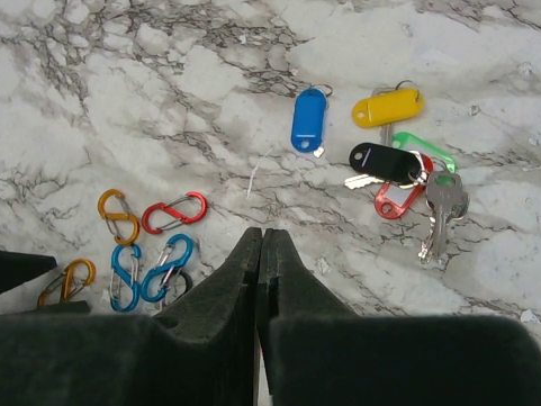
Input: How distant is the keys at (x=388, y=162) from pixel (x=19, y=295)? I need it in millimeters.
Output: 291 mm
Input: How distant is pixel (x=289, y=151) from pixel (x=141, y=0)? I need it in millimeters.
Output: 208 mm
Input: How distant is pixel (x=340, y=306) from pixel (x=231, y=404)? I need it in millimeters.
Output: 30 mm
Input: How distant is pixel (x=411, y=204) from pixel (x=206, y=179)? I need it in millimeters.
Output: 146 mm
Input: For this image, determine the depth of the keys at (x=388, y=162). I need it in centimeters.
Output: 29 cm
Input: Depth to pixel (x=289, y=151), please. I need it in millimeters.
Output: 316 mm
